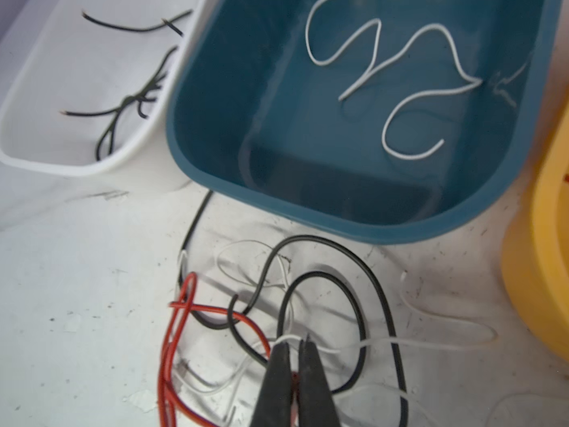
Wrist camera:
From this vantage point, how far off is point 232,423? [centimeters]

Depth: 15.7 cm.

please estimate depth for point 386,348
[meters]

Close to 0.142 m.

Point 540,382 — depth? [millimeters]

Estimated at 119 mm.

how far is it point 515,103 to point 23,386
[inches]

Roughly 13.3 in.

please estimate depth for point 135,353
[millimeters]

189 mm or so.

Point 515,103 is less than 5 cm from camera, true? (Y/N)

N

